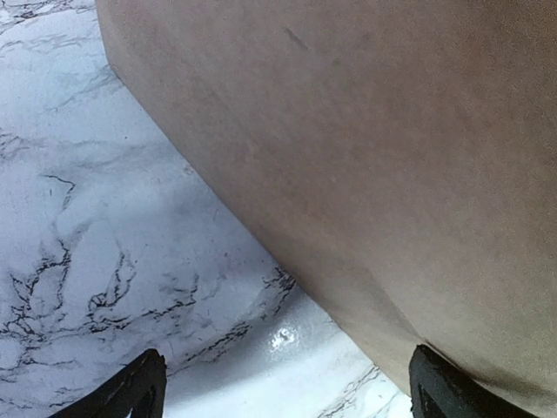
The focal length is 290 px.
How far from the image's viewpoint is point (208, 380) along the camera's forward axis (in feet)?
0.371

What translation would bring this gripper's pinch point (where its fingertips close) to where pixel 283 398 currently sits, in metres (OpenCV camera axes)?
(-0.001, 0.038, 0.034)

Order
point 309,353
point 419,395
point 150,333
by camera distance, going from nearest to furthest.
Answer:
point 419,395, point 150,333, point 309,353

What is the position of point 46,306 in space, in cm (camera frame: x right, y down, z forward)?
(-9.5, 3.7, 8.7)

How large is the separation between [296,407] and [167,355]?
0.072 meters

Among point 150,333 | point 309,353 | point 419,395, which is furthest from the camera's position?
point 309,353

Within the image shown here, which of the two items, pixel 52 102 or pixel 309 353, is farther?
pixel 309 353

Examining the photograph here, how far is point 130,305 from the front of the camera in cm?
10.3

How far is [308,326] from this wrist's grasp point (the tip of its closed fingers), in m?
0.044

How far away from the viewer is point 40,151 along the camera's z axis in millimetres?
90

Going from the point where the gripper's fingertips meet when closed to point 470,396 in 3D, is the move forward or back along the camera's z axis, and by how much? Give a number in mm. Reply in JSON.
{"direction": "back", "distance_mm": 37}

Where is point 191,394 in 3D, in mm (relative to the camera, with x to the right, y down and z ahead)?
(-41, 79, 109)

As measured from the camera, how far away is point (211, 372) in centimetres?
11.4

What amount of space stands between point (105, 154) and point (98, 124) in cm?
1.4

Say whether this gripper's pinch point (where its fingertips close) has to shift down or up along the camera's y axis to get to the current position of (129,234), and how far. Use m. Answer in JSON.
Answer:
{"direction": "up", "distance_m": 0.045}

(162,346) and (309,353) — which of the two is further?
(309,353)

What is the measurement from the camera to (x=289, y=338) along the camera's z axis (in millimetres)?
131

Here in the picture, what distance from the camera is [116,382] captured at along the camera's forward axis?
6.7 cm

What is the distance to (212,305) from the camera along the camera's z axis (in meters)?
0.118

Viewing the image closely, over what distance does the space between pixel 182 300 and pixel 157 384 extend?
37mm

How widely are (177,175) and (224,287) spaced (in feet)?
0.167

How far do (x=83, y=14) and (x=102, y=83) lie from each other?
45 millimetres

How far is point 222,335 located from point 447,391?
0.298 ft

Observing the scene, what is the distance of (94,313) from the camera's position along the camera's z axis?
3.79 inches

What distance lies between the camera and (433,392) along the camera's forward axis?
72mm

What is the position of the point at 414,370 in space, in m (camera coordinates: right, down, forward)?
(0.047, 0.055, 0.088)
